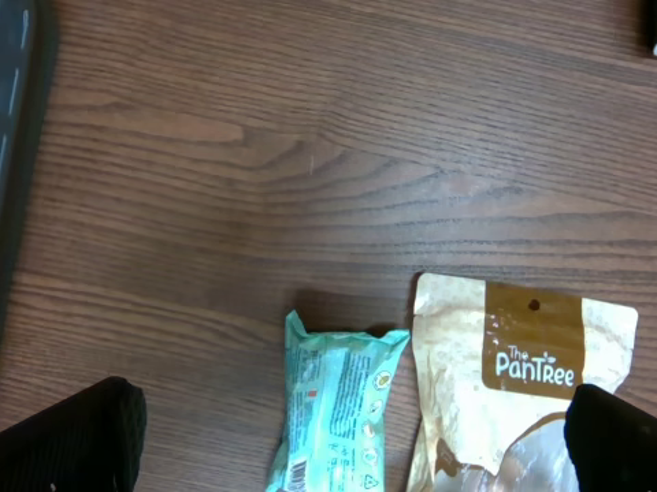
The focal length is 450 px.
**Question:** To bring the PanTree pouch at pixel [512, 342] to the green packet, is the motion to the right or to the left in the image?
**Answer:** left

**Question:** Does a forward translation of 73 mm carry the gripper's fingertips past the point level with the green packet? (Y/N)
**Answer:** N

